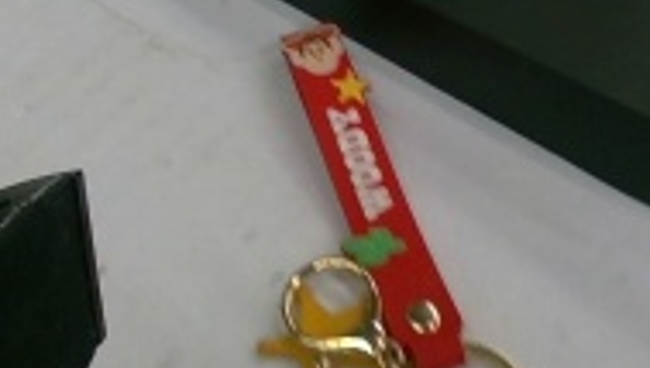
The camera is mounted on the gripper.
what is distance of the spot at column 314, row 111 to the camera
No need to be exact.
8 in
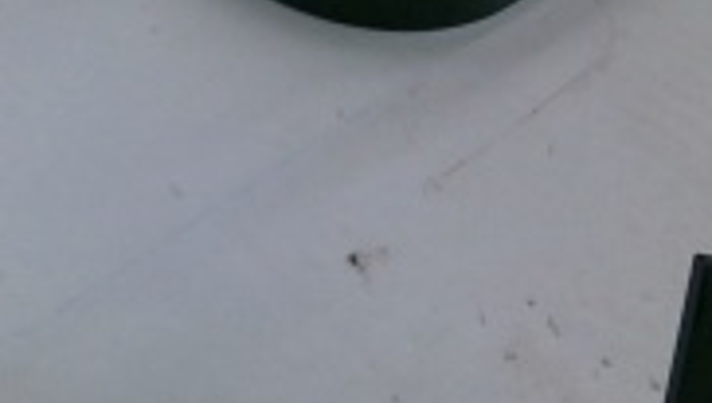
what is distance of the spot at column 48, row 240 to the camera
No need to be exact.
9 in
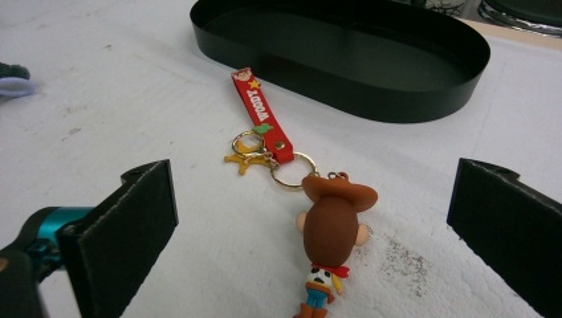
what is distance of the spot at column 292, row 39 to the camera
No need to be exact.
12 in
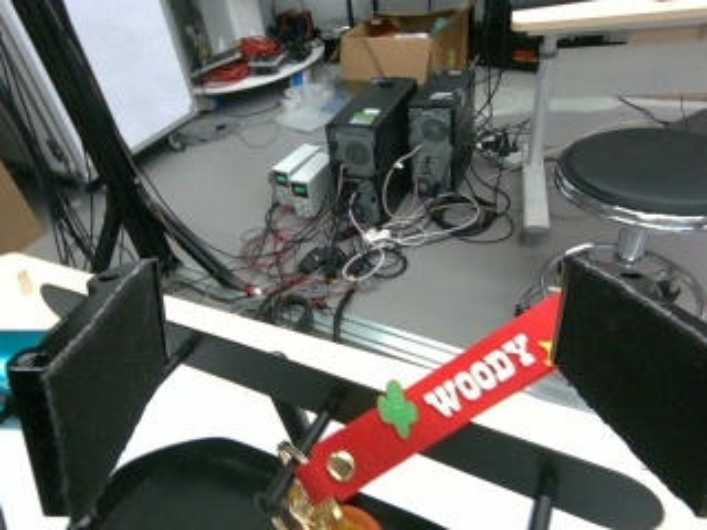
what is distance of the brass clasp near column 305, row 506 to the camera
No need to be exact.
6 in
